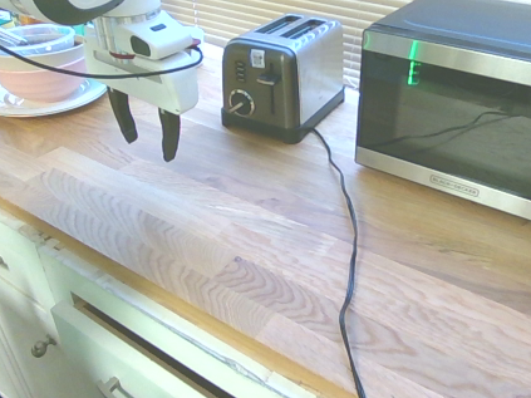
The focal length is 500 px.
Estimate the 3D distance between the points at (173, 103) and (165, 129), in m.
0.07
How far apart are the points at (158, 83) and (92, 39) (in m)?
0.13
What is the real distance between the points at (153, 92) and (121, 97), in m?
0.10
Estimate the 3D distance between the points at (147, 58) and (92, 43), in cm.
12.5
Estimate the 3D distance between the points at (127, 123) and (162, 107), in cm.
11.1
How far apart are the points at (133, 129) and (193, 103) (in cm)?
16.6
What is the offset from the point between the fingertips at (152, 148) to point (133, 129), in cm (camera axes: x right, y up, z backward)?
-3.2, 2.9, -1.1
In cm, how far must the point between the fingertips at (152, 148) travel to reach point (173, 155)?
4.8
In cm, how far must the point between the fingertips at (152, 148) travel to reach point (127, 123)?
5.3
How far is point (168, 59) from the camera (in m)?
0.62
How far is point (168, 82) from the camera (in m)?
0.62
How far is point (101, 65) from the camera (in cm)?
70.4
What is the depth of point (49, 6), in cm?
51.3
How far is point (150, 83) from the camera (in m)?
0.66
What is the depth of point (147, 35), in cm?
60.7
